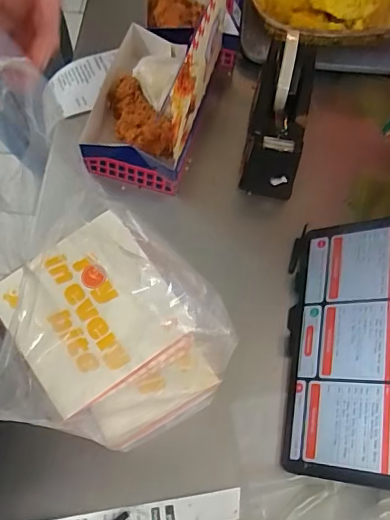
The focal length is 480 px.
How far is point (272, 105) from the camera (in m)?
0.503
